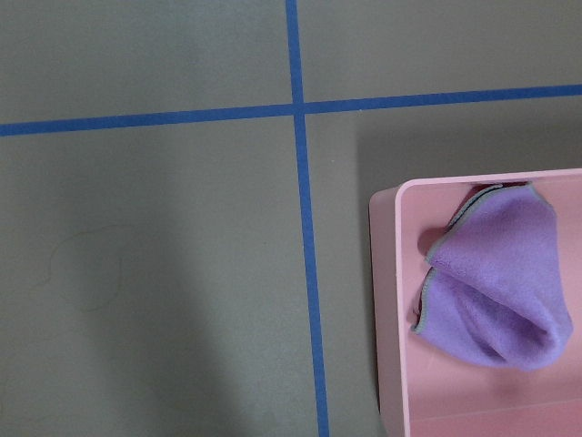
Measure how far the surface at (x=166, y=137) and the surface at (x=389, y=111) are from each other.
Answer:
20.1 centimeters
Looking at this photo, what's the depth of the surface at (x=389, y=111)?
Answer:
38.4 centimeters
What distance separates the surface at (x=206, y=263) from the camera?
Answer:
37.9 centimeters
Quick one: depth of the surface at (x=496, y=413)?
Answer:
40.8 centimeters
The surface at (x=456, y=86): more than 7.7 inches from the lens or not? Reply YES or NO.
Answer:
YES
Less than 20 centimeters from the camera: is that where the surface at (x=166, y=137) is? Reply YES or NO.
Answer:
NO
